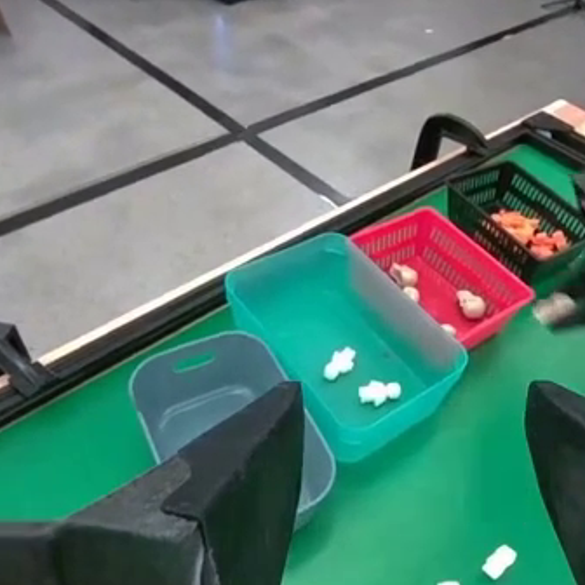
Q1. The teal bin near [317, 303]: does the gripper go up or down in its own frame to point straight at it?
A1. down

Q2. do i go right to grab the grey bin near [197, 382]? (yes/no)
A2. No.

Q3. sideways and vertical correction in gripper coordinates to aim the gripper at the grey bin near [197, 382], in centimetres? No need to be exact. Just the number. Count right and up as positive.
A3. [-14, -15]

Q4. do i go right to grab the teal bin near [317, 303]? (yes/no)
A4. No.

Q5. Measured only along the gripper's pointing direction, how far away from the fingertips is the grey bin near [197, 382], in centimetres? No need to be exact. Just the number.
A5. 30

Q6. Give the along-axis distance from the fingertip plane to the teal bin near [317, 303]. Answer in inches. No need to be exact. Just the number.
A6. 17

